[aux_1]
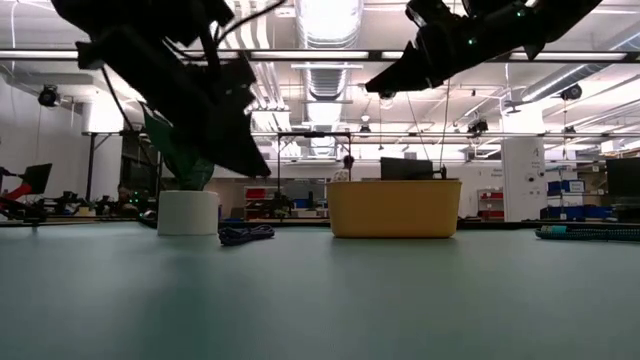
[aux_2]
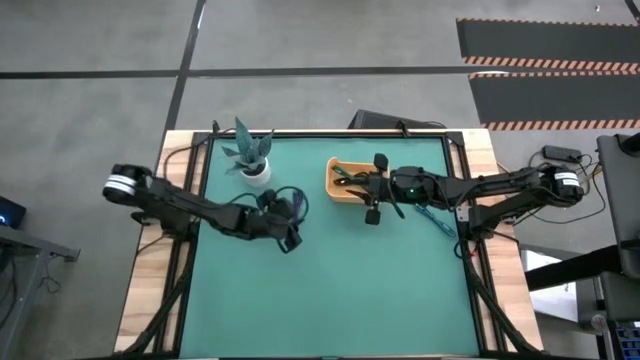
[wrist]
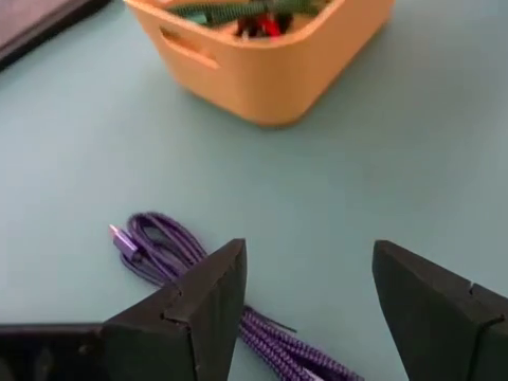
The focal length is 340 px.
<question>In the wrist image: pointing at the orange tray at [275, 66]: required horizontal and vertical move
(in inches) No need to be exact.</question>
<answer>left 1, up 2</answer>
